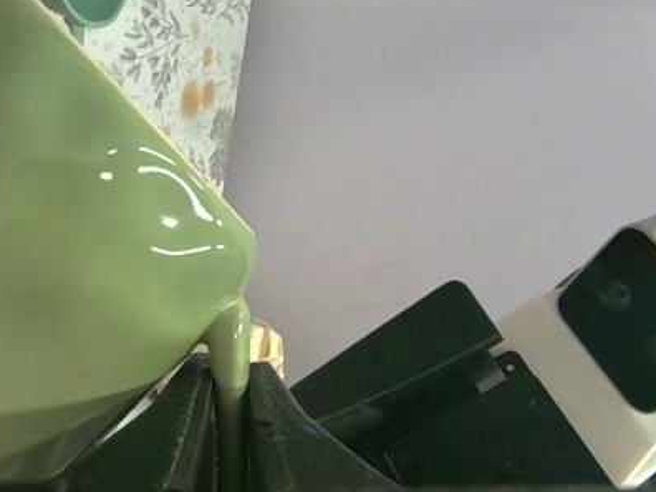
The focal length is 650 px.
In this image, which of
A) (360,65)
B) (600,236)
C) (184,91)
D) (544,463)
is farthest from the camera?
(360,65)

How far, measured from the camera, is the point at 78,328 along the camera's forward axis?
0.109m

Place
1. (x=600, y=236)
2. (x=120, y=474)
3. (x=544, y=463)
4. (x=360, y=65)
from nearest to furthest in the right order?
(x=120, y=474) < (x=544, y=463) < (x=600, y=236) < (x=360, y=65)

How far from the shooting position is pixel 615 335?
0.621 ft

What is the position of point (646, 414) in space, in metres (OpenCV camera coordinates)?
(0.086, 0.046, 0.186)

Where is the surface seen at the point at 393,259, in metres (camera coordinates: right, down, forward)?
(0.073, 0.016, 0.769)

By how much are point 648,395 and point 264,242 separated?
0.644 m

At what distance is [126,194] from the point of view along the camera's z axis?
11.0 centimetres

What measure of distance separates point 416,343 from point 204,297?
84 millimetres

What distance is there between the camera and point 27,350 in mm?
108

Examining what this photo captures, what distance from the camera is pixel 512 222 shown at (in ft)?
2.406

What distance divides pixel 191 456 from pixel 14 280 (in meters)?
0.047

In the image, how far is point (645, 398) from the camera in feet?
0.608

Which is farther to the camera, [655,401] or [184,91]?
[184,91]

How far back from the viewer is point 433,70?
74.5cm

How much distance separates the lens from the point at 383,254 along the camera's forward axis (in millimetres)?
772

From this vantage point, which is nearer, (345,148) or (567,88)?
(567,88)

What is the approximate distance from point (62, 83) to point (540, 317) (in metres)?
0.152

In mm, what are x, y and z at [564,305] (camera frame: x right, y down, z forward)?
(68, 18, 199)

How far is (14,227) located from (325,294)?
2.270ft

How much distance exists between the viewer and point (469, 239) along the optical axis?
0.746 metres

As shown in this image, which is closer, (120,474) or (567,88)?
(120,474)

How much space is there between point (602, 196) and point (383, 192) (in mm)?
223
